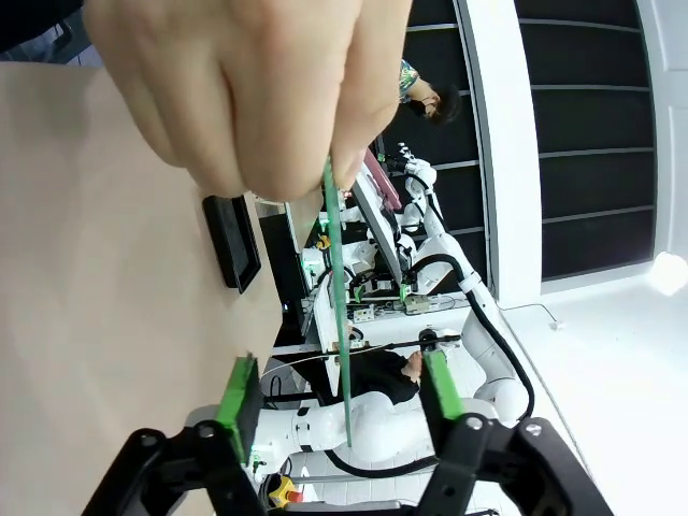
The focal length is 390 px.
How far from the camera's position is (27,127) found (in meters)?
0.25

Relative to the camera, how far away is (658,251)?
456.4 centimetres

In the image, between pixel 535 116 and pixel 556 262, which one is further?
pixel 556 262

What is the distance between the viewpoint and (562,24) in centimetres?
356.8

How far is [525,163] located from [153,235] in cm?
467.6

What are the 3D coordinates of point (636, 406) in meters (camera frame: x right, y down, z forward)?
(2.715, 1.317, 2.698)

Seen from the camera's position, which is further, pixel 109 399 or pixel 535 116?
pixel 535 116

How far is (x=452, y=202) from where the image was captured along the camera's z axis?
467.8 centimetres

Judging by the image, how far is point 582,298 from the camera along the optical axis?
4.52m

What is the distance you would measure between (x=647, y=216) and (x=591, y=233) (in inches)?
42.65

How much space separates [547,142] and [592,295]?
212.4cm

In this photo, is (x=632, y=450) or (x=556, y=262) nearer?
(x=632, y=450)

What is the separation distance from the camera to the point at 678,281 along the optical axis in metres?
3.25

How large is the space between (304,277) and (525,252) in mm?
3732

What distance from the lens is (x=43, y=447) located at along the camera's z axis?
225 millimetres

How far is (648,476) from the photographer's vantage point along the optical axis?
205.5 cm

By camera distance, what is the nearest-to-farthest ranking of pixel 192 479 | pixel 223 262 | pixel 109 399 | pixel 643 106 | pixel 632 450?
pixel 192 479 → pixel 109 399 → pixel 223 262 → pixel 632 450 → pixel 643 106

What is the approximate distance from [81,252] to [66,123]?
0.440ft

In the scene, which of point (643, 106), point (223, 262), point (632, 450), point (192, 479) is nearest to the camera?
point (192, 479)

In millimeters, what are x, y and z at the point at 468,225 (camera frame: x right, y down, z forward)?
(1592, -497, 4779)

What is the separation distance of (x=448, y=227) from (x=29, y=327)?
4.87 m

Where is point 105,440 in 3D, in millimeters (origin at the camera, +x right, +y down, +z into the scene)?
(-233, 173, 306)

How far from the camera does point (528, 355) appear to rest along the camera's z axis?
3792 millimetres
